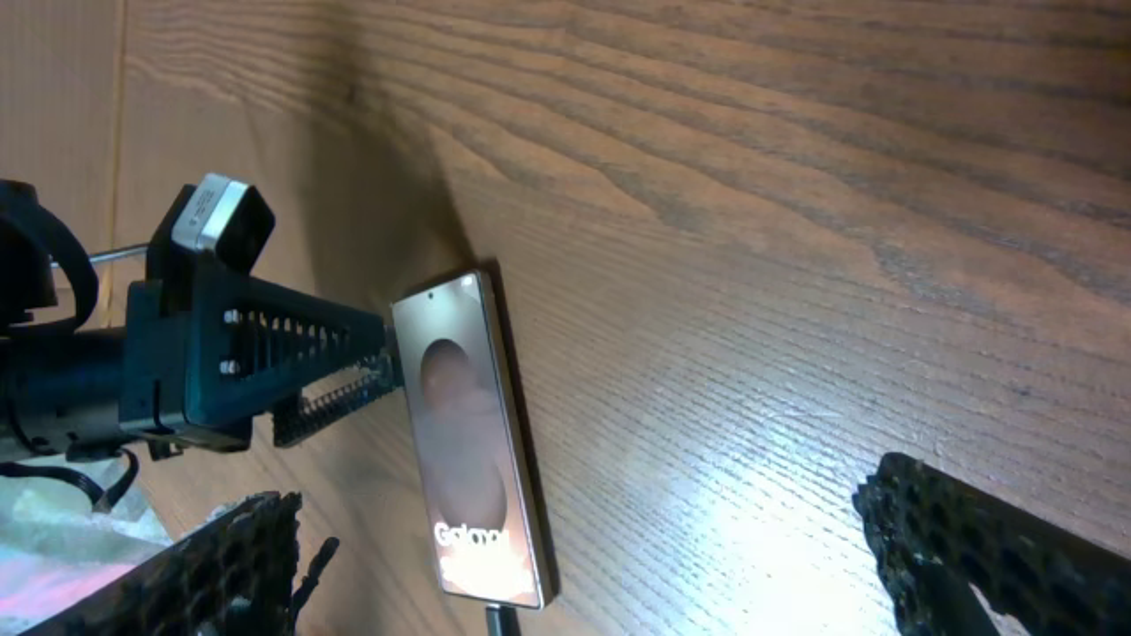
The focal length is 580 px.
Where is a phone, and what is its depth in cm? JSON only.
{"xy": [485, 532], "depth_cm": 27.9}
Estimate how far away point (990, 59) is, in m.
0.158
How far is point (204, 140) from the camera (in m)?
0.484
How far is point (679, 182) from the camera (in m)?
0.217
